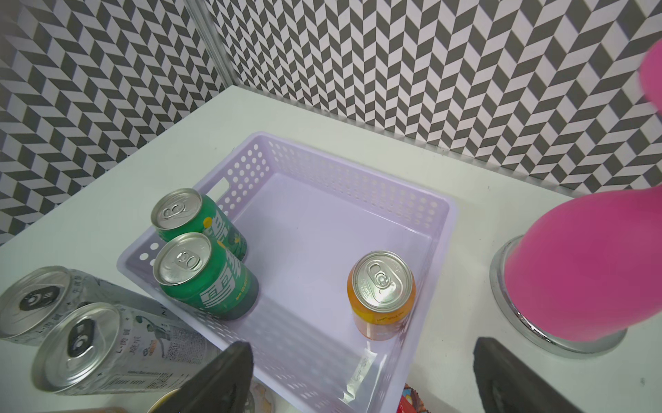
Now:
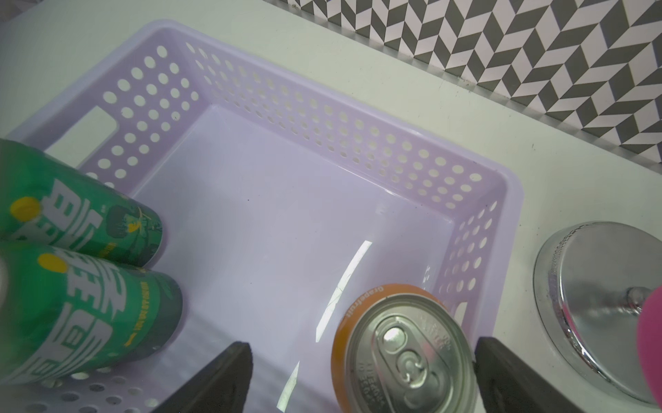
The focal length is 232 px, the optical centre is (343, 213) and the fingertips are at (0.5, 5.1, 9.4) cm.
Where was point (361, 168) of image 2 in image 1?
[368, 206]
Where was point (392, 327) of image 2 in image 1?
[374, 265]
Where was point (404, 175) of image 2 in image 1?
[394, 208]
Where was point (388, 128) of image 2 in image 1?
[381, 180]
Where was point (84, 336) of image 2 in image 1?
[228, 282]
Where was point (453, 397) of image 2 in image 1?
[402, 293]
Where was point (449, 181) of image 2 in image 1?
[421, 209]
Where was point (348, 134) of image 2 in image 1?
[359, 185]
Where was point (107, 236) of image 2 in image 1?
[227, 242]
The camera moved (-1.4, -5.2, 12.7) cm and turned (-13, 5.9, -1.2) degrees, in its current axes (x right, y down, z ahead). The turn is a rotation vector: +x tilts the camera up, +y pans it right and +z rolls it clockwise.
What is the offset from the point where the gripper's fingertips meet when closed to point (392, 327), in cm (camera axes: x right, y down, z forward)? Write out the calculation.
Same point in image 1: (374, 265)
Lens distortion: small
With the camera's turn undone = (374, 265) rotated by (13, -5.9, 1.2) degrees = (349, 212)
Parallax in y = 212 - 327 = -115 px
Pixels from centre = 212 - 213 = -1 px
Depth = (focal length × move down - pixels from centre × move ahead) / parallax = (232 × (-5.2) - (-1) × 12.7) / (-115) = (-1206.4 - (-12.7)) / (-115) = -1193.7 / (-115) = 10.4 cm
Right of the camera ≈ 2.2 cm
Down from the camera ≈ 4.7 cm
Offset = (right, down, depth) - fingertips = (2.2, 4.7, 10.4) - (0.5, 5.1, 9.4) = (1.7, -0.4, 1.0) cm
Between the fingers? maybe
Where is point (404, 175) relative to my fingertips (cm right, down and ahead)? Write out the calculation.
Same point in image 1: (394, 208)
Lens distortion: small
With the camera's turn undone = (394, 208) rotated by (13, -5.9, 1.2) degrees = (371, 156)
Parallax in x = 371 - 404 = -33 px
Pixels from centre = 371 - 343 = 28 px
Depth = (focal length × move right - pixels from centre × move ahead) / parallax = (232 × (-1.4) - 28 × 12.7) / (-33) = (-324.8 - 355.6) / (-33) = -680.4 / (-33) = 20.6 cm
Right of the camera ≈ 5.4 cm
Down from the camera ≈ -3.2 cm
Offset = (right, down, depth) - fingertips = (5.4, -3.2, 20.6) - (0.5, 5.1, 9.4) = (4.9, -8.3, 11.2) cm
Between the fingers? no
